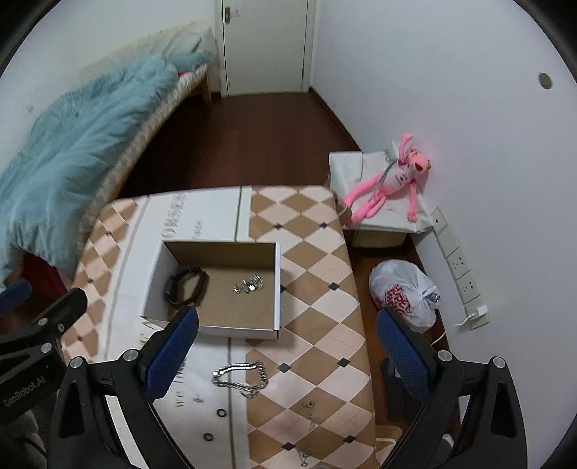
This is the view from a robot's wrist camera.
the surface at (354, 172) vs the surface at (220, 301) farther:
The surface at (354, 172)
distance from camera to the surface at (113, 254):
34.9 cm
lens-to-surface at (414, 85) distance:
58.8 cm
estimated depth of the surface at (193, 275):
33.6 cm
camera depth of the surface at (146, 358):
6.3 cm
the surface at (117, 321) distance to camera:
28.0 cm
measured distance the surface at (193, 275) to the surface at (117, 321):
16.8 cm
